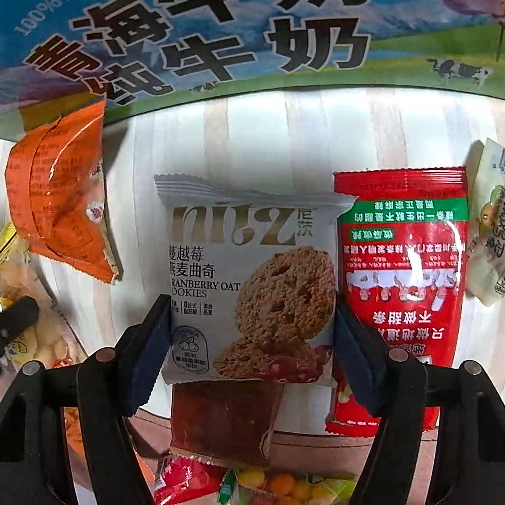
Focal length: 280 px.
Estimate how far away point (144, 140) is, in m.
0.126
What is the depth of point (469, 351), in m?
0.091
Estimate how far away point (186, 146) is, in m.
0.120
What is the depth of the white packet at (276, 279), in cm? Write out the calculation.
True size ≈ 6.1 cm
Edge pixels: (169, 279), (335, 279)
Size in the image = 335 - 169 = 166 px
Distance = focal length · true size / size in the image = 280 · 6.1 / 166 = 10.3 cm
